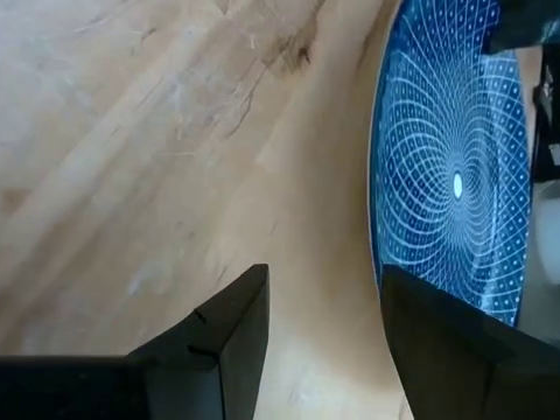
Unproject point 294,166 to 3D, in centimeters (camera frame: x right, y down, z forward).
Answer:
(0.5, -1.6, 13.9)

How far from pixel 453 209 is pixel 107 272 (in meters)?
0.192

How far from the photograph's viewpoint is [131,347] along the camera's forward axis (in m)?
0.094

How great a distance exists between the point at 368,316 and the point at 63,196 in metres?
0.126

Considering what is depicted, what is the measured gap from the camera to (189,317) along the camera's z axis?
0.232ft

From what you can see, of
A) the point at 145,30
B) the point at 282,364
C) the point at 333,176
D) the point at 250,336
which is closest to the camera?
the point at 250,336

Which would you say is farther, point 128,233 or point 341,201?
point 341,201

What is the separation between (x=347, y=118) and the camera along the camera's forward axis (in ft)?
0.539

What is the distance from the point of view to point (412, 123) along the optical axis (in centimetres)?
19.0

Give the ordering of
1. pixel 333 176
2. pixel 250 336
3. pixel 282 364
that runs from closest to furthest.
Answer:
pixel 250 336, pixel 282 364, pixel 333 176

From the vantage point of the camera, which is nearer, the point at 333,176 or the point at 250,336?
the point at 250,336

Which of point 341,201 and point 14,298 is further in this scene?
point 341,201

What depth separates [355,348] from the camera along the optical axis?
0.155m

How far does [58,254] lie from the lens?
0.277ft

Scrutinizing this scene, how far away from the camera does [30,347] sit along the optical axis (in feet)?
0.260

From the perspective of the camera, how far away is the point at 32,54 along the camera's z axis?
84 mm

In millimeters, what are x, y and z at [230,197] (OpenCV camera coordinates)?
(-15, -4, 118)

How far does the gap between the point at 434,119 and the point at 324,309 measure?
0.127 m

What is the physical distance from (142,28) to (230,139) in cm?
3.9

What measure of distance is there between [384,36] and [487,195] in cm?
13.1

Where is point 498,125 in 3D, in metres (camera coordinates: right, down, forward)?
(0.151, -0.058, 0.259)

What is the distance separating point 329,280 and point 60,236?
95 mm

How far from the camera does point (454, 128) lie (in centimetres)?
22.4
